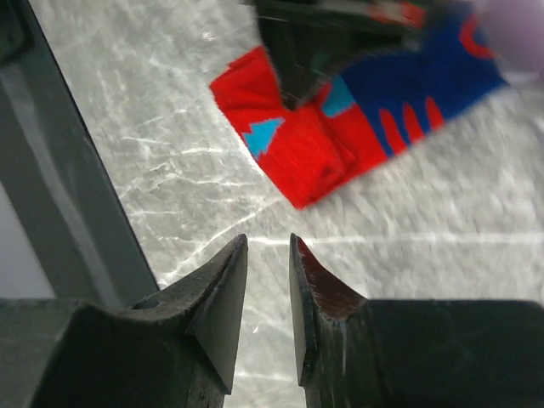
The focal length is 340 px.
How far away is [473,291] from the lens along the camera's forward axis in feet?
0.836

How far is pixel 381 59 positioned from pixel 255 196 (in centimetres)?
14.6

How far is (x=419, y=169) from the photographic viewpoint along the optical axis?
25.5cm

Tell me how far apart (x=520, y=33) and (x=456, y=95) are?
5.5cm

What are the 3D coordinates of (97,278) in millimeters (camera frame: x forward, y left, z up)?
(333, 183, -76)

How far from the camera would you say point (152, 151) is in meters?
0.308

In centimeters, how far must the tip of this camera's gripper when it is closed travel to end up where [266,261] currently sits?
14.7

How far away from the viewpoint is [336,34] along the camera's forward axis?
0.185 meters

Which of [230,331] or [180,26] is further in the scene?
[180,26]

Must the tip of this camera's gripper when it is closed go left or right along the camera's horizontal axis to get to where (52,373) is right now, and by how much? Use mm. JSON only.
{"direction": "left", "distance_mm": 16}

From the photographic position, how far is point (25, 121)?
33.4 centimetres

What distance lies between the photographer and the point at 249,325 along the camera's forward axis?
0.302 metres

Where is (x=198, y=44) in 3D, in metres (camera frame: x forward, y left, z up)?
(0.288, 0.070, 0.137)

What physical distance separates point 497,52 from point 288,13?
15.5cm

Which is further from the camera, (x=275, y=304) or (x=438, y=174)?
(x=275, y=304)

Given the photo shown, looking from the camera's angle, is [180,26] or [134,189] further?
[134,189]

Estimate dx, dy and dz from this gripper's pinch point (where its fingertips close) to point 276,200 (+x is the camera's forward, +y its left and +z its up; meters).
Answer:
(0.135, -0.003, 0.020)

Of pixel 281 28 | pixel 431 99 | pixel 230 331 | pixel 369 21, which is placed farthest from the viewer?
pixel 431 99

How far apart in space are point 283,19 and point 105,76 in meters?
0.208

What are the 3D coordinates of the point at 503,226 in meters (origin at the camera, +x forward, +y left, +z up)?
(0.246, -0.167, -0.018)

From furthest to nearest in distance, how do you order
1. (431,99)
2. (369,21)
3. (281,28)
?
(431,99), (281,28), (369,21)

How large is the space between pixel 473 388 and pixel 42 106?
1.342ft

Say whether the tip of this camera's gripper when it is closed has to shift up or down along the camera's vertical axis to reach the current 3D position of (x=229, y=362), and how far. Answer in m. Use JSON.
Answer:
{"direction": "down", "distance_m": 0.034}

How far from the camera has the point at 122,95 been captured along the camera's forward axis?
31.0 cm

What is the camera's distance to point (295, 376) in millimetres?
296

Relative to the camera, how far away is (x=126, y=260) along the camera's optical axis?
1.066ft

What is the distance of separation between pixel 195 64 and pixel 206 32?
0.091ft
